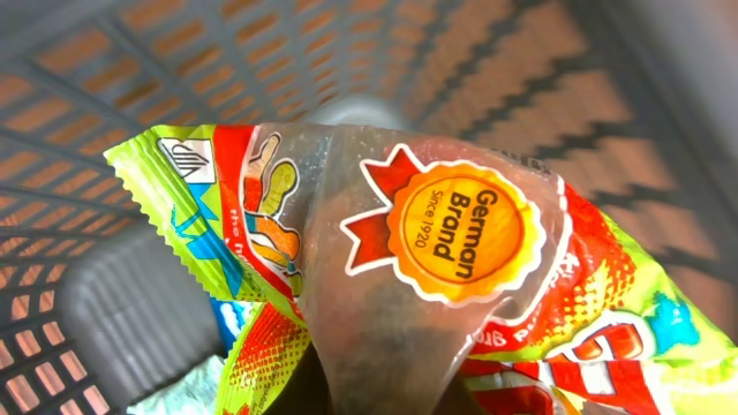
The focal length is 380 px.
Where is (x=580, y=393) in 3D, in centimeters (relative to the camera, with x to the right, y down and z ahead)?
(4.0, 3.5, 7.1)

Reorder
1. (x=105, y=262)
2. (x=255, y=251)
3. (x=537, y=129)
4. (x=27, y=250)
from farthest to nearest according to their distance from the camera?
(x=105, y=262), (x=27, y=250), (x=537, y=129), (x=255, y=251)

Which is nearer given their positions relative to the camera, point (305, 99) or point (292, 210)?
point (292, 210)

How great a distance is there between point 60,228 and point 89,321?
11.2cm

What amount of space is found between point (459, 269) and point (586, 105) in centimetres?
14.6

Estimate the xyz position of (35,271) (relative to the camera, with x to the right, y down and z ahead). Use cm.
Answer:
(-26.9, 5.0, 29.6)

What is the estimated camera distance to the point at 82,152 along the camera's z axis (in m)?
0.216

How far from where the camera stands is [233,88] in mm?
242

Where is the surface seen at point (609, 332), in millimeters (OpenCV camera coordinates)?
(43, 22, 66)

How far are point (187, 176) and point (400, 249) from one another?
5.8 cm

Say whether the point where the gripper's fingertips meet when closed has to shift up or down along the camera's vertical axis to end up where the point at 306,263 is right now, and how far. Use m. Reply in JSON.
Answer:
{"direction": "up", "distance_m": 0.022}

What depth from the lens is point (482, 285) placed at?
64mm

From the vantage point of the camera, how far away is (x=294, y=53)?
24.5 centimetres

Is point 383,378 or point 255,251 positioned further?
point 255,251

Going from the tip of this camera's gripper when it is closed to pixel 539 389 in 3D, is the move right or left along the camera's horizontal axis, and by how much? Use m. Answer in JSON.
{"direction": "right", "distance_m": 0.032}

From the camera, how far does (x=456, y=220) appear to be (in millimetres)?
69

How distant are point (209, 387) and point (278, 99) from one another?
0.236 m

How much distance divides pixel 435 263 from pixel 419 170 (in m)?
0.019

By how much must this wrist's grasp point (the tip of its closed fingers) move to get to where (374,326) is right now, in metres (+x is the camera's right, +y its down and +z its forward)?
(0.002, -0.014, -0.031)

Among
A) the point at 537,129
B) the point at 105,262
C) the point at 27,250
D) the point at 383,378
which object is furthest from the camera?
the point at 105,262

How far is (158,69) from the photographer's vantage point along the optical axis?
0.627ft

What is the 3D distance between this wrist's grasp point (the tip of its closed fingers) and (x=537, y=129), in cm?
16.6

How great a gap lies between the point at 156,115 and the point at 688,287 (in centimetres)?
29.9

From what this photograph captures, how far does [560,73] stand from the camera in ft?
0.563

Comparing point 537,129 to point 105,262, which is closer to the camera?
point 537,129

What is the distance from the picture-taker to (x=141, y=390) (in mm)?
338

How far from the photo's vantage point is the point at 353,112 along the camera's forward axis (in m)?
0.360
